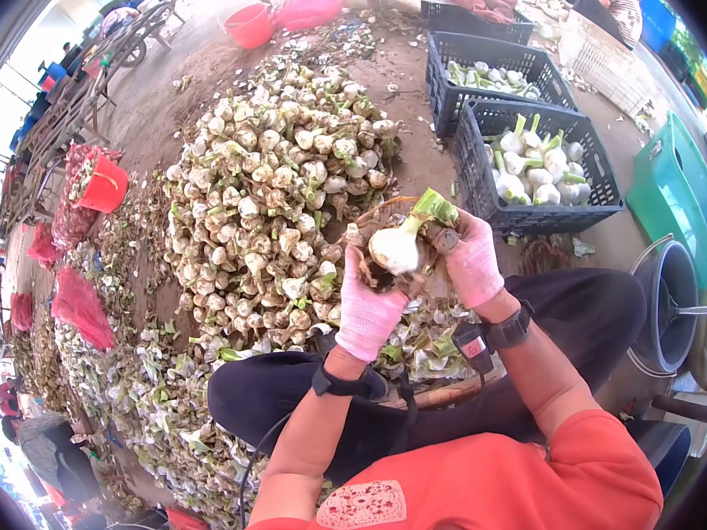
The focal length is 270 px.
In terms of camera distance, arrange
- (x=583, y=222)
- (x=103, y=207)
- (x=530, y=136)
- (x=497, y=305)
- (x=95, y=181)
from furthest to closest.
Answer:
(x=103, y=207), (x=95, y=181), (x=583, y=222), (x=530, y=136), (x=497, y=305)

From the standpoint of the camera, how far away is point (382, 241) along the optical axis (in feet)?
0.971

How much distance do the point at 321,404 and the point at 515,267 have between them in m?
0.644

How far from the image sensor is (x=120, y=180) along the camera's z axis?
857 mm

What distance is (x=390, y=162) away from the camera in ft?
2.421

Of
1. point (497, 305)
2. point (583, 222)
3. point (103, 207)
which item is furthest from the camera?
point (103, 207)

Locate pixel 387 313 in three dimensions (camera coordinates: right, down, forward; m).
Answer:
(0.035, 0.051, 0.281)

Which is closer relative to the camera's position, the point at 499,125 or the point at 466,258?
the point at 466,258

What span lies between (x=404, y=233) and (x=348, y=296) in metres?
0.094

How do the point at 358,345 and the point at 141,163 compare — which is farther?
the point at 141,163

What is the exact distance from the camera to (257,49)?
3.111 ft

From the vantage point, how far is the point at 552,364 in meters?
0.243

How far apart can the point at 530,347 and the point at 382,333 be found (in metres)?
0.179

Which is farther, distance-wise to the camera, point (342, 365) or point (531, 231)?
point (531, 231)

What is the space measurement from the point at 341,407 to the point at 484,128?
746 millimetres

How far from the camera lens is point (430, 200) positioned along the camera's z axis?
0.922 ft

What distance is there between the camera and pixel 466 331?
286 millimetres

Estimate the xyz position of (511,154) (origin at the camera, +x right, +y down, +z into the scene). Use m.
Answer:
(0.373, -0.257, 0.520)

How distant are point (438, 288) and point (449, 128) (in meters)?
0.620

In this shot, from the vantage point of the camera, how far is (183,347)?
29.88 inches

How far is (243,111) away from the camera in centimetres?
56.8

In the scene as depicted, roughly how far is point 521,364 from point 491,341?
0.168 feet

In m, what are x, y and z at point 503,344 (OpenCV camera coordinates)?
(0.175, 0.092, 0.272)
